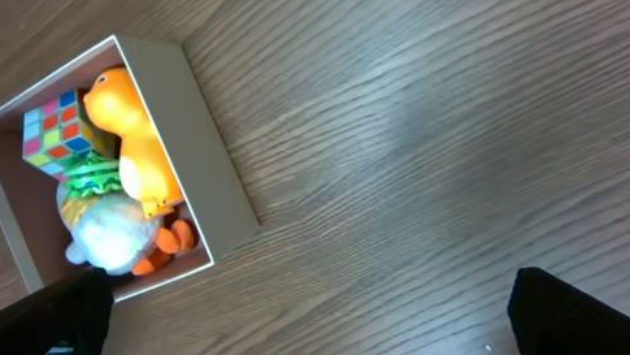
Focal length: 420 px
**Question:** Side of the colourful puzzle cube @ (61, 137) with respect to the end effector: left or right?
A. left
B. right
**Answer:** A. left

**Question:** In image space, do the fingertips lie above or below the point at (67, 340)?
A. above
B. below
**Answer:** A. above

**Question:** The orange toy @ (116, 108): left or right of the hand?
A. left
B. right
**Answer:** A. left

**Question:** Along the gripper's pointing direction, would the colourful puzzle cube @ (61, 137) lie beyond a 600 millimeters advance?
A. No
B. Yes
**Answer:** A. No

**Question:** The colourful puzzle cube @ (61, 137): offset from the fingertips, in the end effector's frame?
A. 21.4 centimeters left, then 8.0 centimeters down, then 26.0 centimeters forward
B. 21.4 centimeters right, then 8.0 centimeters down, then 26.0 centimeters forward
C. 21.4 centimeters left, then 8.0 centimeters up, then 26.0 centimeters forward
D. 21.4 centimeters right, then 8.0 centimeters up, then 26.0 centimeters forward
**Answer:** A. 21.4 centimeters left, then 8.0 centimeters down, then 26.0 centimeters forward

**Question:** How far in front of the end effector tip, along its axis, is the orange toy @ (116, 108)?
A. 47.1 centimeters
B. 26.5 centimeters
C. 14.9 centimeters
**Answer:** B. 26.5 centimeters

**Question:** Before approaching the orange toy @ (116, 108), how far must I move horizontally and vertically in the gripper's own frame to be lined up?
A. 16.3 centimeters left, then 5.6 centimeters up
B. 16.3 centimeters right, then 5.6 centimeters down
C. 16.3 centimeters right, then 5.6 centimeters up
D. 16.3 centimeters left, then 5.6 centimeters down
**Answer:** D. 16.3 centimeters left, then 5.6 centimeters down

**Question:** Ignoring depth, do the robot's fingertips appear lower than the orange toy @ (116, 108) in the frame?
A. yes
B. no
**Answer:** A. yes

